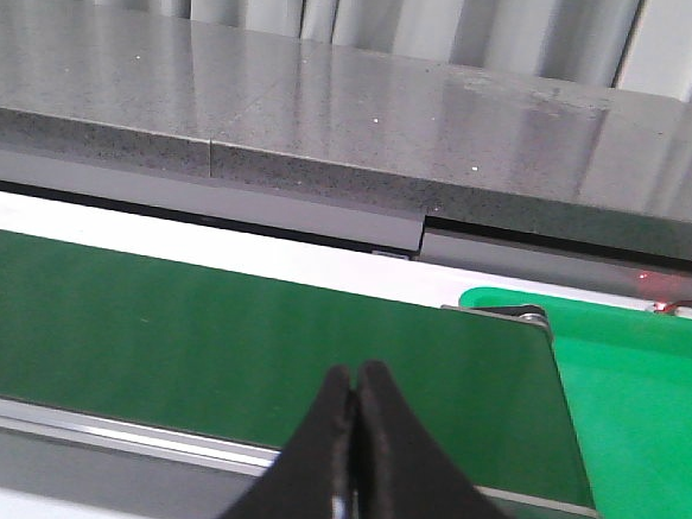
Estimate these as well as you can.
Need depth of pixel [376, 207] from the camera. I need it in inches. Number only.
23.2
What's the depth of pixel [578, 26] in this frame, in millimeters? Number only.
1105
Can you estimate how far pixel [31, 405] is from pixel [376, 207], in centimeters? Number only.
36.7
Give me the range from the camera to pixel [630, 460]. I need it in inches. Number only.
16.0
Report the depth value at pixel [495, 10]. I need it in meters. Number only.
1.105
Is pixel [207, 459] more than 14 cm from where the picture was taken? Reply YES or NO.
YES.
